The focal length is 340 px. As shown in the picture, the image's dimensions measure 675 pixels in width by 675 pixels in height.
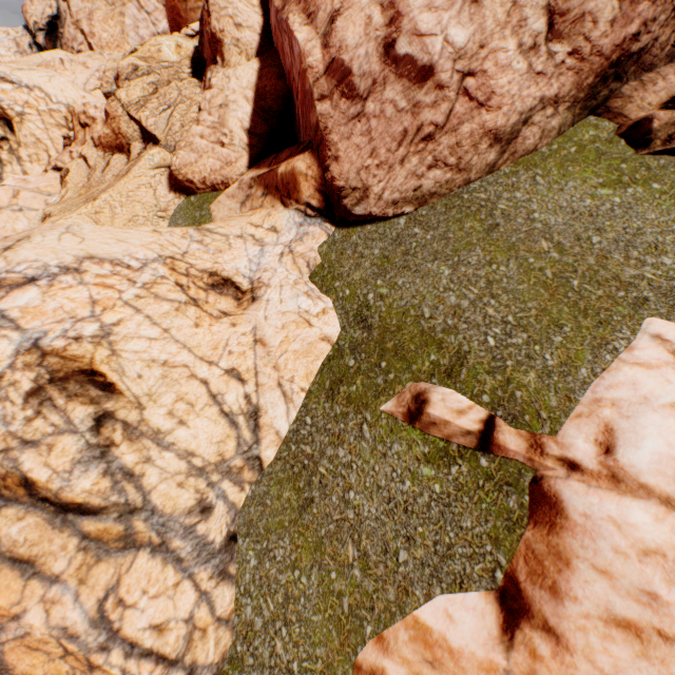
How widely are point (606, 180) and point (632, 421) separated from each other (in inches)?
109

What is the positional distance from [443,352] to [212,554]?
118 inches

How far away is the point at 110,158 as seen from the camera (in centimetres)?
755

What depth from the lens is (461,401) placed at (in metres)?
3.22

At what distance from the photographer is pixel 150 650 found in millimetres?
2816

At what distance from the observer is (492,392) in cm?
315

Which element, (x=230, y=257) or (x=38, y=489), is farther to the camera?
(x=230, y=257)

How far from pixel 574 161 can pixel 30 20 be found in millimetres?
121630

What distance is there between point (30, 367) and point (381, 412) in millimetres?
3148

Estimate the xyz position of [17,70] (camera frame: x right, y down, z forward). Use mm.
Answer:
(-31091, -25969, 32781)

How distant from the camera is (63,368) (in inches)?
117

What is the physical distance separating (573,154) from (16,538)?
675 cm

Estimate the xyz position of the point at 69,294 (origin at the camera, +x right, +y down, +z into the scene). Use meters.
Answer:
(-2.51, -0.40, 3.15)

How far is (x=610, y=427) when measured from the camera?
2.72 meters

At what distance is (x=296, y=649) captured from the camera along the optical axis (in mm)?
2973

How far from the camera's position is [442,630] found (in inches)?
105

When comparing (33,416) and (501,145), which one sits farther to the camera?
(501,145)

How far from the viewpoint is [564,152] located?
4.12 meters

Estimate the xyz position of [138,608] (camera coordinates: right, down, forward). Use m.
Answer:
(-1.69, 2.30, 2.88)

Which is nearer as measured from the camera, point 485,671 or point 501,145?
point 485,671

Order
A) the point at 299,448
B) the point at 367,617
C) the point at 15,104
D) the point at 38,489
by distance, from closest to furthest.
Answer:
1. the point at 38,489
2. the point at 367,617
3. the point at 299,448
4. the point at 15,104

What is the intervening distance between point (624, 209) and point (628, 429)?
2416 mm

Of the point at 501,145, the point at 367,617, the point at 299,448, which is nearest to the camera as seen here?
the point at 367,617
